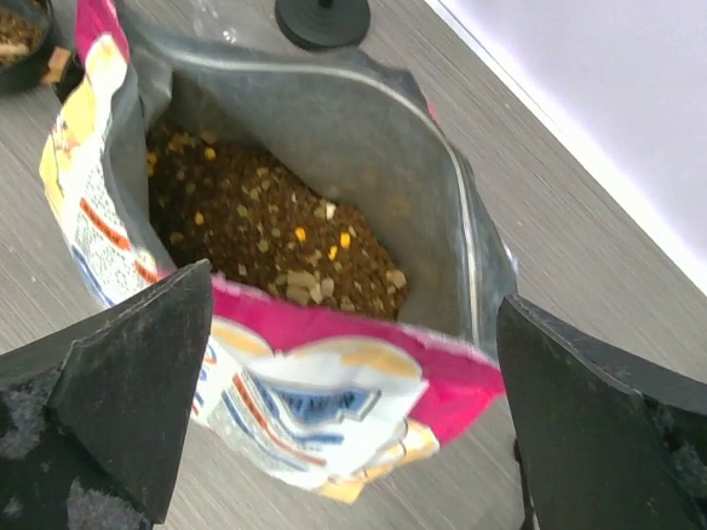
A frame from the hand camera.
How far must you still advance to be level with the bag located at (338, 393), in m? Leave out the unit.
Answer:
0.015
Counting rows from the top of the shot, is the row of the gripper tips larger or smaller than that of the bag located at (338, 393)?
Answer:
smaller
